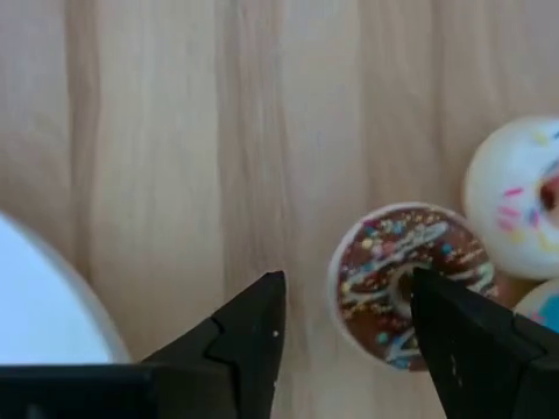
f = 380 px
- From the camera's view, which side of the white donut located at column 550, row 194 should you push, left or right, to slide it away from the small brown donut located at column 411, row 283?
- left
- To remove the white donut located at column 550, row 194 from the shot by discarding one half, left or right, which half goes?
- right
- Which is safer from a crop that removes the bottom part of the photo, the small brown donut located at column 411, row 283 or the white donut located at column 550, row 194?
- the white donut
